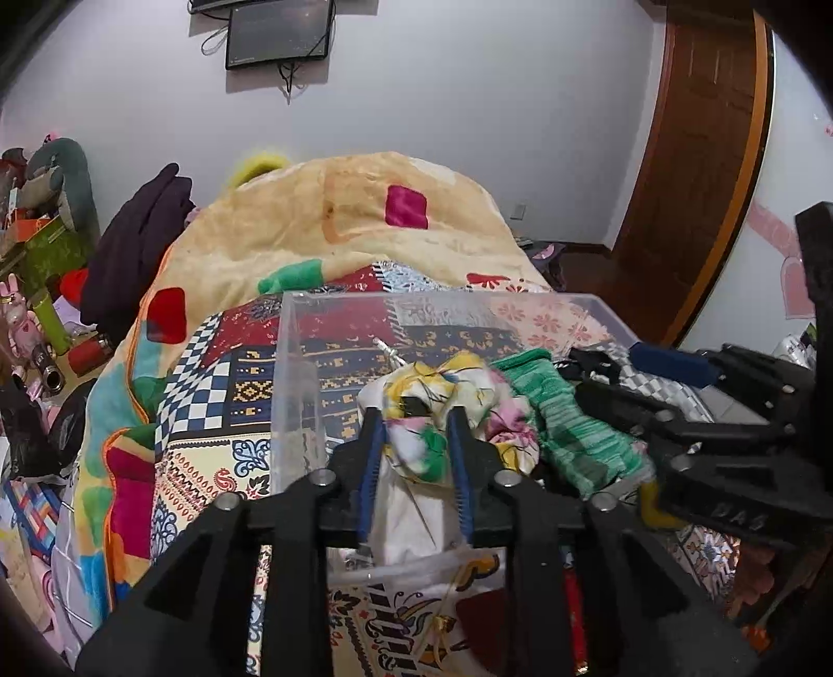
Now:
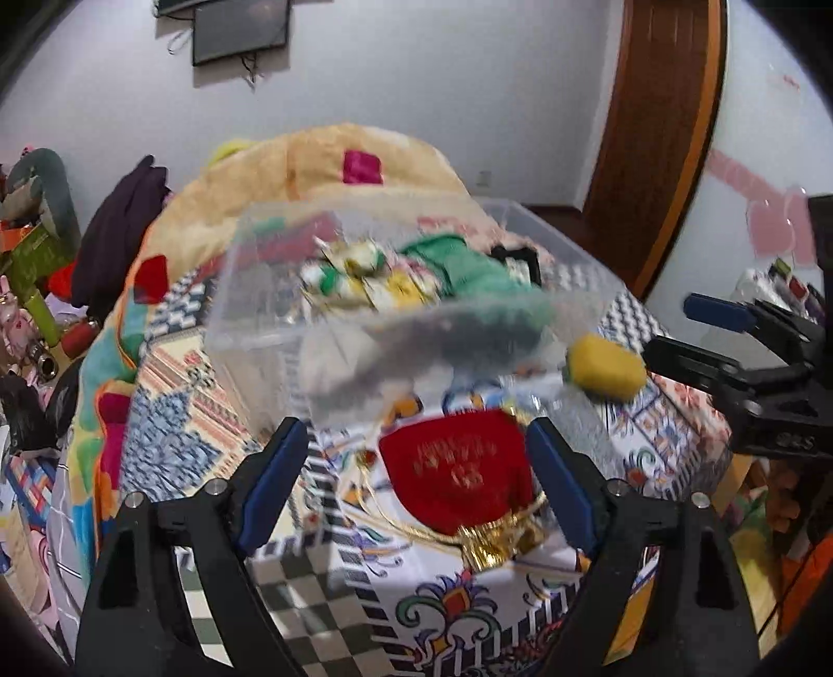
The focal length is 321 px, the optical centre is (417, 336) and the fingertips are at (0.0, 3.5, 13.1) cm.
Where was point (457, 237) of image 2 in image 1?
[546, 355]
